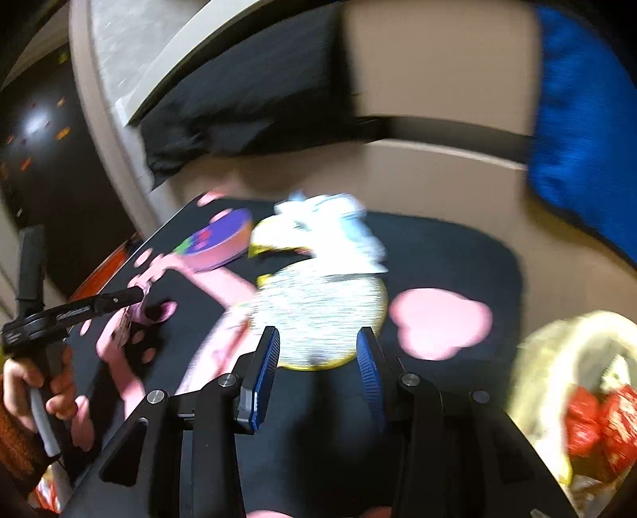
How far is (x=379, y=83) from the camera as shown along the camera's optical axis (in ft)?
0.554

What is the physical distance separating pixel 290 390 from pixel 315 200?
0.525 ft

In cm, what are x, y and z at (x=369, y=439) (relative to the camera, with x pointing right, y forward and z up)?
(3.2, 12.3, -10.4)

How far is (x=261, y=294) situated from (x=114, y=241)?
7.552ft

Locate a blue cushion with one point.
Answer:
(577,120)

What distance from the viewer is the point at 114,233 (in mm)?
1620

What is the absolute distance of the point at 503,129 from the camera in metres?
0.130

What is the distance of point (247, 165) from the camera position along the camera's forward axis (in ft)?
1.178

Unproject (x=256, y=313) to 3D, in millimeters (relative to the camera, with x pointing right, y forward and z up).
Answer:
(-53, 205, -38)

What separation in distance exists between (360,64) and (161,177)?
601 mm

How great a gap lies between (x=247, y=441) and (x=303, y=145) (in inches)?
11.19

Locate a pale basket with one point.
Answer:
(534, 351)

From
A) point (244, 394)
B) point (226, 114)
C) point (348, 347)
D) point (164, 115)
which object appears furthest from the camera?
point (164, 115)

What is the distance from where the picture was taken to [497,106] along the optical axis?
120 millimetres

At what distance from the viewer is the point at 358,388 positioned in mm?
150

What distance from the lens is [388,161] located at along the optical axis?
22.3 centimetres

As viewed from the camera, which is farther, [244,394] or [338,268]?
[338,268]

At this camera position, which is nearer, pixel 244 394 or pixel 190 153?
pixel 244 394

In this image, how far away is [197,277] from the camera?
11.10 inches
